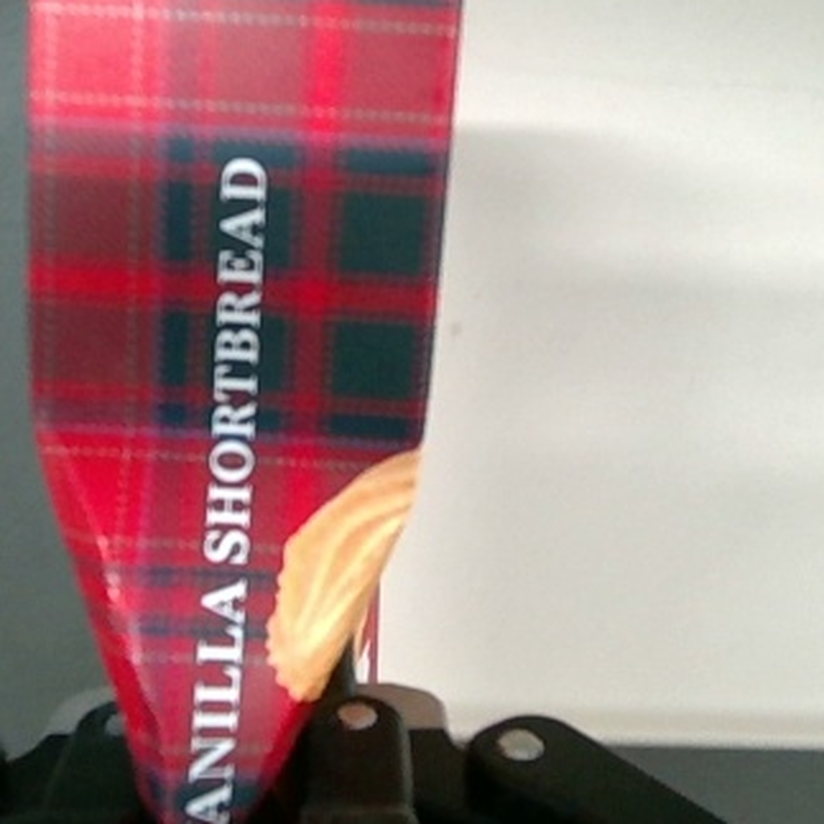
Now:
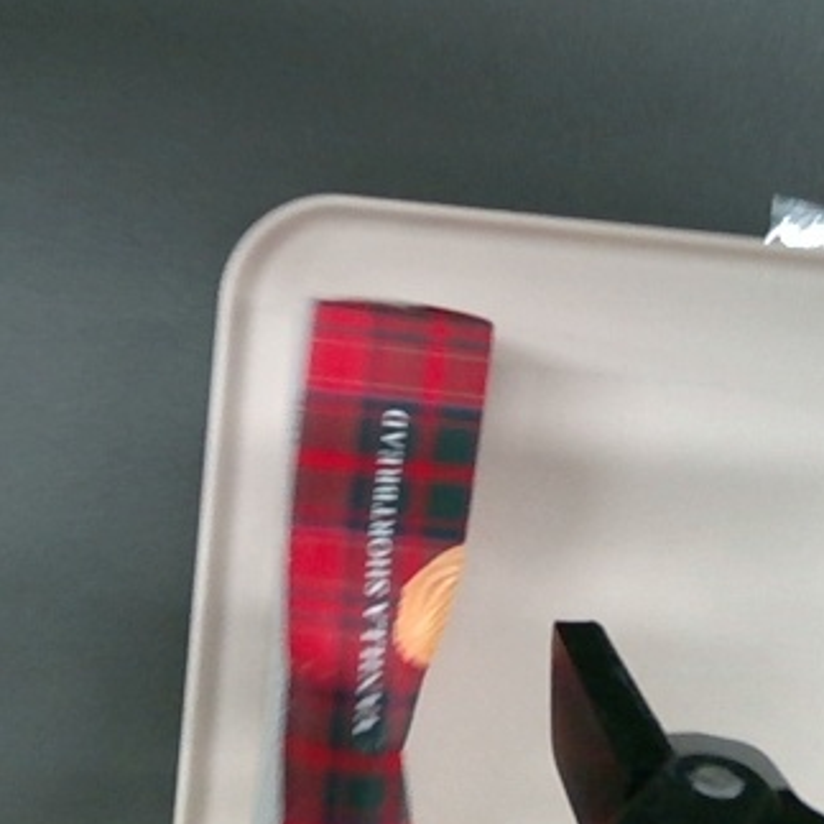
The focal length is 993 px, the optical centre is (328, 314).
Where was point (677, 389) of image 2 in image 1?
[732, 90]
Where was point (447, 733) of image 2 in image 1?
[494, 442]
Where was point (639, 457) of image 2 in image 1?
[690, 164]
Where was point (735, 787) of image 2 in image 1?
on the gripper
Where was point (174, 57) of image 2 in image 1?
out of view
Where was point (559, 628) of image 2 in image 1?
on the gripper
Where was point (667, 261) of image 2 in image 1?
out of view
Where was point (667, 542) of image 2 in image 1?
[718, 250]
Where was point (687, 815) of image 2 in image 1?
on the gripper
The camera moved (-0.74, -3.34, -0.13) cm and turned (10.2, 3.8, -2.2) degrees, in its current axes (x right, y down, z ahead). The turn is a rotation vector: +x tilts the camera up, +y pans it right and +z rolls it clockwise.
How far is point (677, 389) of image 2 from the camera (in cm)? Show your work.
In image 1: (732, 90)
Lens distortion: small
Corrected for the turn = (732, 90) rotated by (-10.2, -3.8, 2.2) degrees = (654, 287)
Disparity in y = 287 - 389 = -102 px
Pixels from centre = 287 - 314 = -27 px
Depth = (focal length × move down - pixels from centre × move ahead) / disparity = (993 × (-3.34) - (-27) × (-0.13)) / (-102) = (-3316.62 - 3.51) / (-102) = -3320.13 / (-102) = 32.6 cm
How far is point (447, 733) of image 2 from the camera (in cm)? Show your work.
In image 1: (494, 442)
Lens distortion: small
Corrected for the turn = (494, 442) rotated by (-10.2, -3.8, 2.2) degrees = (423, 631)
Disparity in y = 631 - 733 = -102 px
Pixels from centre = 631 - 314 = 317 px
Depth = (focal length × move down - pixels from centre × move ahead) / disparity = (993 × (-3.34) - 317 × (-0.13)) / (-102) = (-3316.62 - (-41.21)) / (-102) = -3275.41 / (-102) = 32.1 cm
